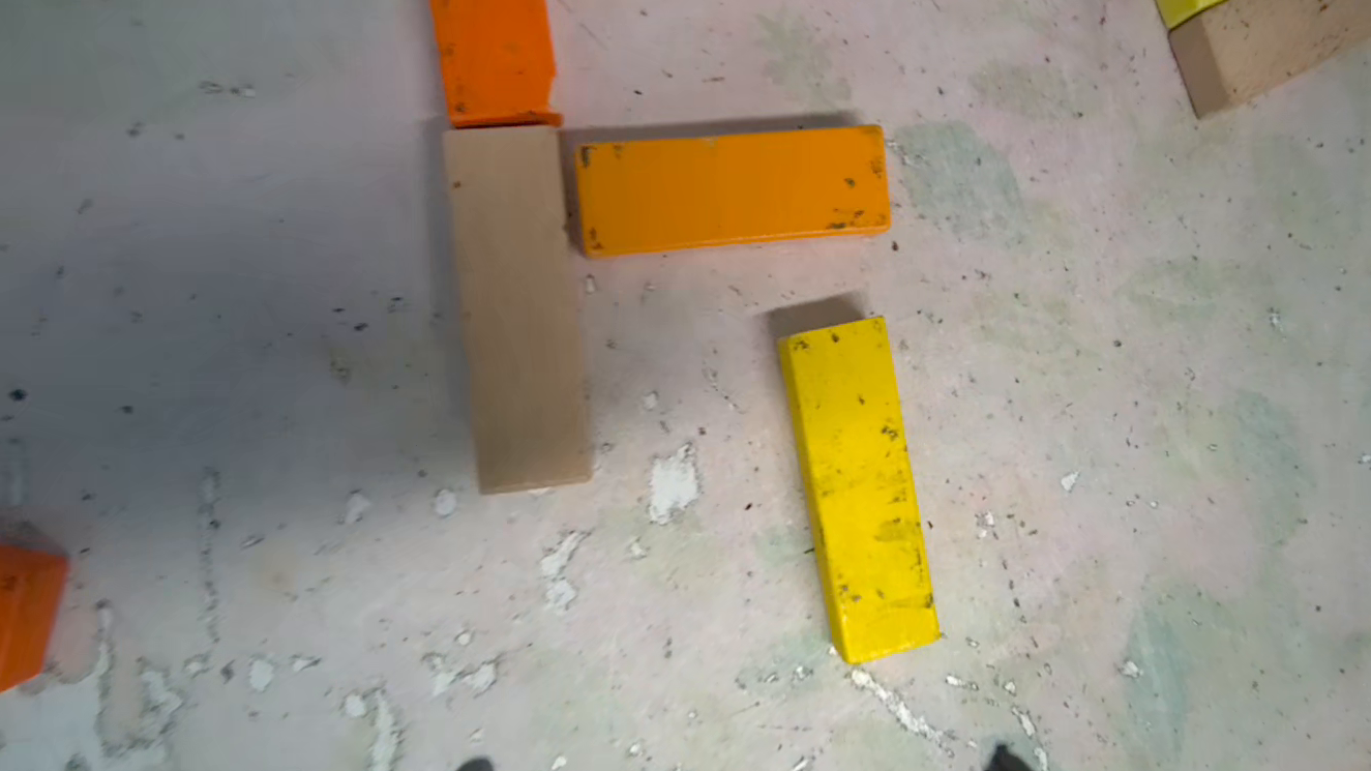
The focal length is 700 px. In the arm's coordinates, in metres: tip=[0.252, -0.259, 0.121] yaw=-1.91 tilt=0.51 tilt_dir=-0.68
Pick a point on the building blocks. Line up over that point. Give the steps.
Building blocks: at (731, 191)
Spot straight below the gripper: (669, 561)
Offset right in the picture ≈ 0.016 m
Offset up in the picture ≈ 0.097 m
Picture right, in the arm's axes = (cos(yaw), sin(yaw)) = (cos(-1.91), sin(-1.91)) = (-0.333, -0.943)
Picture up, in the arm's axes = (-sin(yaw), cos(yaw)) = (0.943, -0.333)
Move = offset right × picture right + offset up × picture up = 0.016 × (-0.333, -0.943) + 0.097 × (0.943, -0.333) = (0.086, -0.047) m
Target = tip + move = (0.252, -0.259) + (0.086, -0.047) = (0.338, -0.306) m
Distance to move = √(0.086² + (-0.047)²) = 0.098 m
Lined up before the move (within 0.02 m)? 0.098 ≥ 0.02, so no
